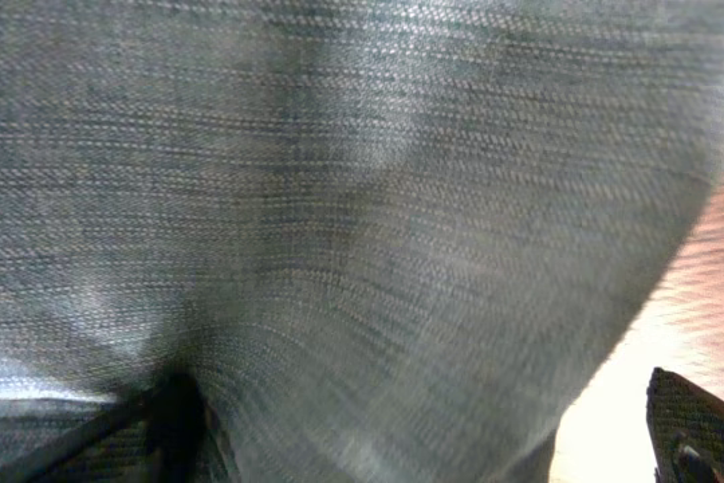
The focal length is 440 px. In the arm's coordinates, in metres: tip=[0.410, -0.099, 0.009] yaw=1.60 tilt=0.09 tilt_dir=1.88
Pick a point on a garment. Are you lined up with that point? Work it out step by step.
Garment: at (343, 205)
Where the gripper would land: (400, 353)
Error right in the image ≈ -0.013 m
Error up in the image ≈ 0.039 m
Image right, in the arm's axes = (cos(yaw), sin(yaw)) = (cos(1.60), sin(1.60)) = (-0.029, 1.000)
Image up, in the arm's axes = (-sin(yaw), cos(yaw)) = (-1.000, -0.029)
Move = error right × image right + error up × image up = -0.013 × (-0.029, 1.000) + 0.039 × (-1.000, -0.029) = (-0.039, -0.014) m
Target = tip + move = (0.410, -0.099) + (-0.039, -0.014) = (0.371, -0.113) m
Length of the move = √((-0.039)² + (-0.014)²) = 0.041 m
Lined up (within 0.02 m)? 0.041 ≥ 0.02, so no
